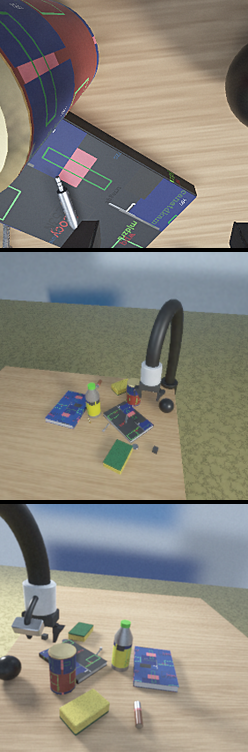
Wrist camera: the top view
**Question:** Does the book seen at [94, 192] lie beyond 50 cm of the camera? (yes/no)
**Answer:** no

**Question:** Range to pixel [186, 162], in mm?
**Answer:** 208 mm

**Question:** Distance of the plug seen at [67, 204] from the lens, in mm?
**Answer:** 205 mm

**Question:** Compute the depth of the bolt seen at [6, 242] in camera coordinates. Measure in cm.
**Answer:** 25 cm

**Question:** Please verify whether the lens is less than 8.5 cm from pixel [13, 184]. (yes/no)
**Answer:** no

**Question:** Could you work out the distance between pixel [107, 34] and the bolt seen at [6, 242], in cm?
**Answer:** 22 cm

